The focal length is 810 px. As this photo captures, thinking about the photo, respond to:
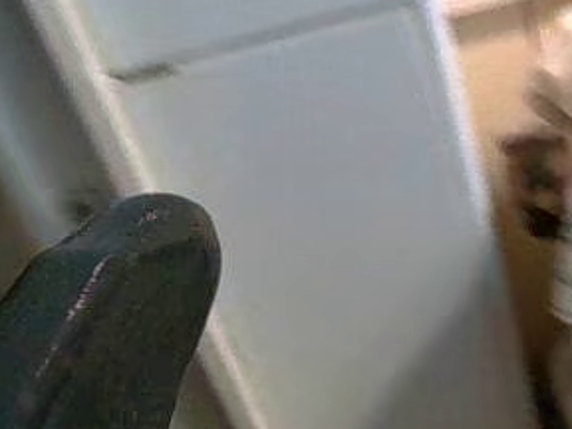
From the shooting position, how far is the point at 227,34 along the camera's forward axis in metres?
0.298

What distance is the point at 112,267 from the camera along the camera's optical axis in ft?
0.245

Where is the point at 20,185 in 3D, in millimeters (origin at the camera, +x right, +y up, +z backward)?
(-101, 11, -324)

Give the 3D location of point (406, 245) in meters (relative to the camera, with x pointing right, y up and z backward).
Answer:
(0.052, -0.014, -0.343)

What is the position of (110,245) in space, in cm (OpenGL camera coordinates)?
(-1.6, -0.3, -7.8)

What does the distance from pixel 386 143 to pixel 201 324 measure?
0.229m

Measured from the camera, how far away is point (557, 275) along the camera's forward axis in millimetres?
288

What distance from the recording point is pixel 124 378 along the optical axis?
7.7cm

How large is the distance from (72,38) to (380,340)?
0.187 m

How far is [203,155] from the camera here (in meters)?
0.325

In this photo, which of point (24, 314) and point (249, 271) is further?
point (249, 271)

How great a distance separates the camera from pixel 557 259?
306 millimetres

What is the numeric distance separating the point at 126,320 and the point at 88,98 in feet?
0.800

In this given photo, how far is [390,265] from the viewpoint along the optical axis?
34.9 centimetres

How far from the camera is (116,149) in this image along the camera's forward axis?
1.041 feet

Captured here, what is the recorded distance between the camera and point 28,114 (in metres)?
0.310

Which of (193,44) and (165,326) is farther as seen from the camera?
(193,44)

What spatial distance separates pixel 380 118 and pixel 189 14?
0.083 metres

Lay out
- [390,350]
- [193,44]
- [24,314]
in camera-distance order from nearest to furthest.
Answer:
1. [24,314]
2. [193,44]
3. [390,350]

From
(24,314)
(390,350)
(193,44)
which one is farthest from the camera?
(390,350)

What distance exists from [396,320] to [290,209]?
7.5 centimetres

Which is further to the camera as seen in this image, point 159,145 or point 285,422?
point 285,422
